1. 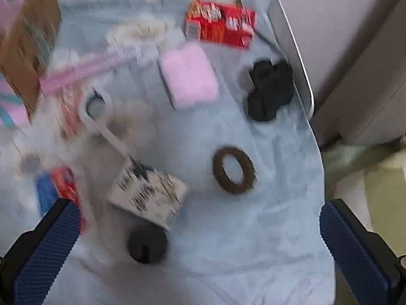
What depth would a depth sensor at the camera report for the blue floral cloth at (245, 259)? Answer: ~23.7 centimeters
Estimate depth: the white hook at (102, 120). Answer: ~30.1 centimeters
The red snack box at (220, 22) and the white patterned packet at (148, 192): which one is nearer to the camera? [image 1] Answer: The white patterned packet
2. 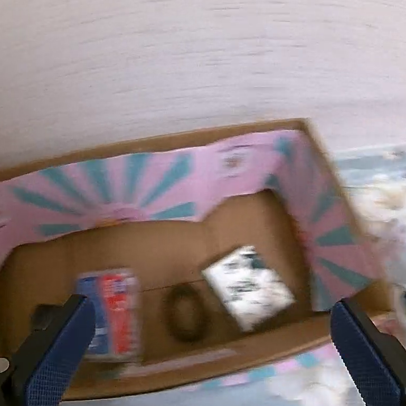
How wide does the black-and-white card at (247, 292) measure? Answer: ~5.6 centimeters
